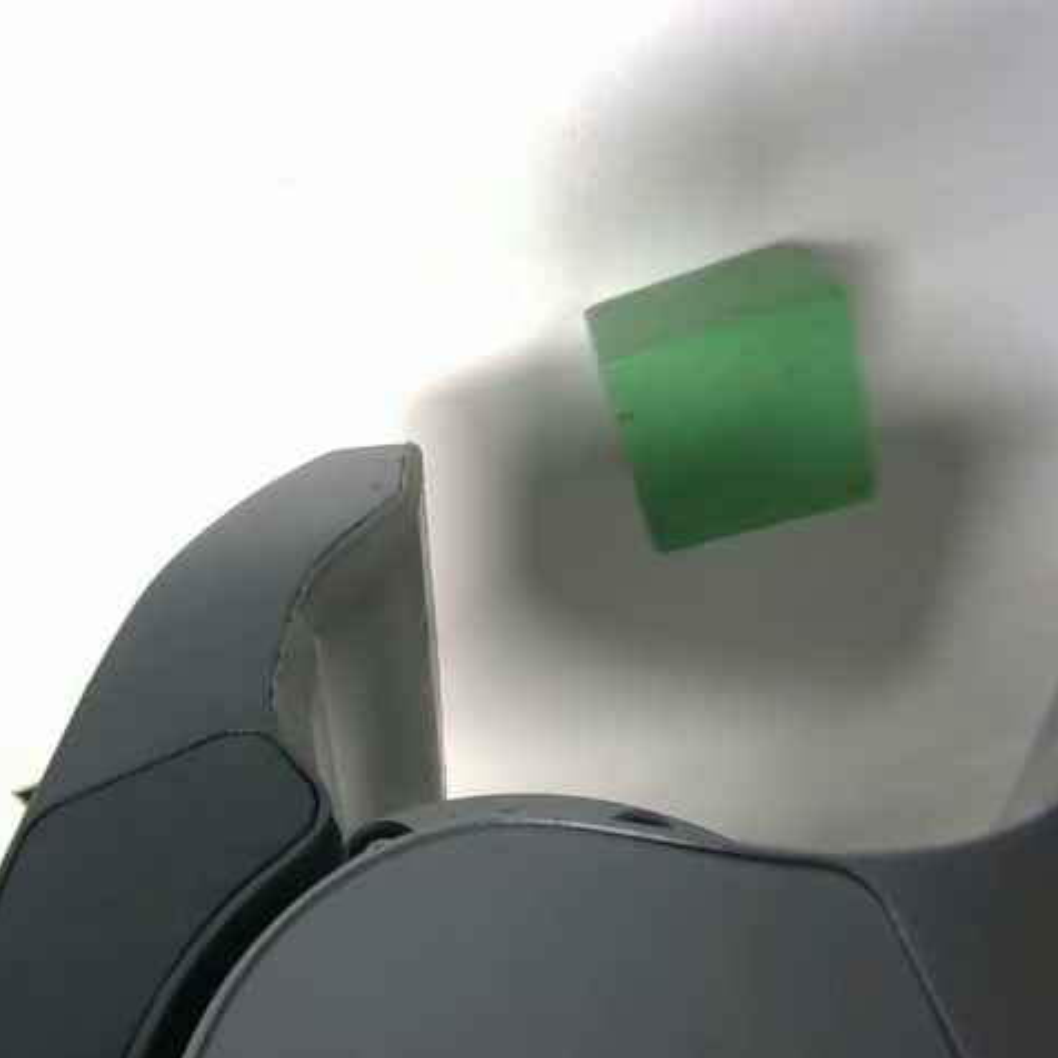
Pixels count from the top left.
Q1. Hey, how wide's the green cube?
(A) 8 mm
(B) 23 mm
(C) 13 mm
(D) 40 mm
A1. D

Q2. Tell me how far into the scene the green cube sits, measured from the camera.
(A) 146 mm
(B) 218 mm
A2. A

